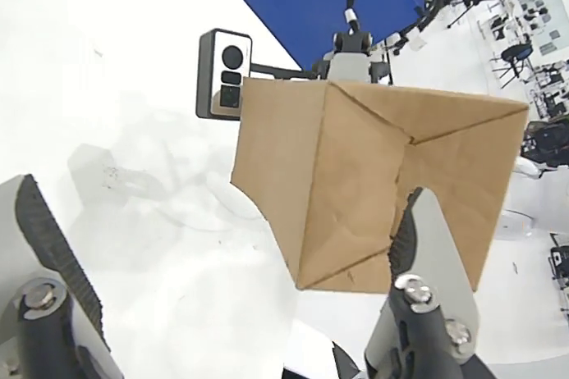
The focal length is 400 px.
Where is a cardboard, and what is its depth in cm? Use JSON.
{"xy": [328, 159], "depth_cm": 14.6}
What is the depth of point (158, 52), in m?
0.462
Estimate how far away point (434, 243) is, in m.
0.105
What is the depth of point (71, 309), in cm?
7.5
